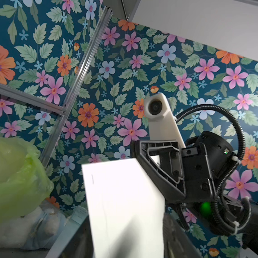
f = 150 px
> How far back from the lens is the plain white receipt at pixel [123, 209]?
about 10 cm
